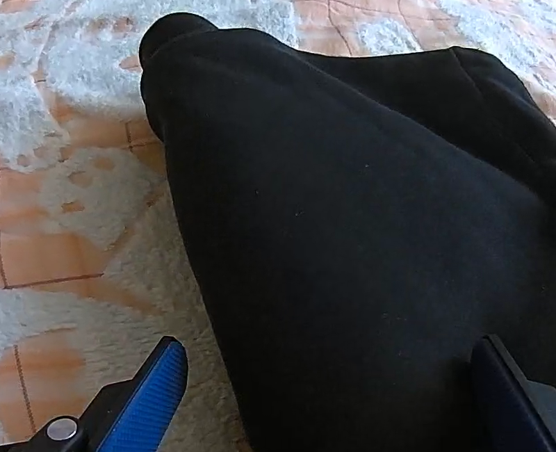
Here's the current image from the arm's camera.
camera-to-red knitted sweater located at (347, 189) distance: Red knitted sweater not visible.
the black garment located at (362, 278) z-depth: 12 cm.
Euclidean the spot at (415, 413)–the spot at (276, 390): 4 cm.
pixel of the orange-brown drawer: No orange-brown drawer in this image.
